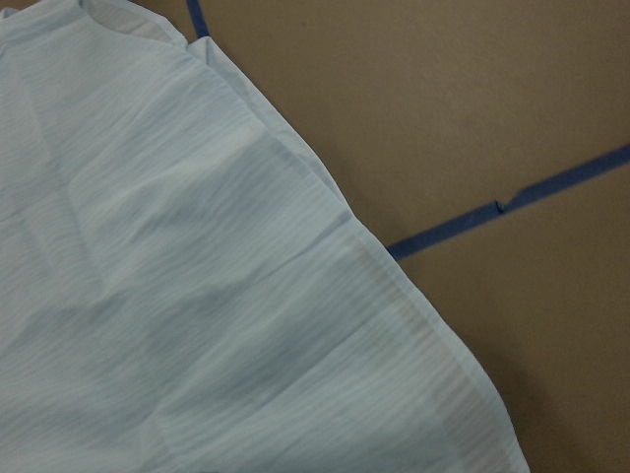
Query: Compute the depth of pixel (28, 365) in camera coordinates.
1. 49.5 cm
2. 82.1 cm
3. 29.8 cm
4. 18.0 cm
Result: 3
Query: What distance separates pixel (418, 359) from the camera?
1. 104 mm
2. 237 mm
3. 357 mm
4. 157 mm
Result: 2
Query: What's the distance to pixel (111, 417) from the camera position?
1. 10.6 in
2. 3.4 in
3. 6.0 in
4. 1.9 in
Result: 1
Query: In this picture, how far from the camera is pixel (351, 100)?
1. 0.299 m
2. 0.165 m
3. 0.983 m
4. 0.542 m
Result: 1
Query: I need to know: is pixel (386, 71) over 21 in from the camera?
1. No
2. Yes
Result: 1
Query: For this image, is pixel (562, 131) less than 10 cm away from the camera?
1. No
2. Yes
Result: 1
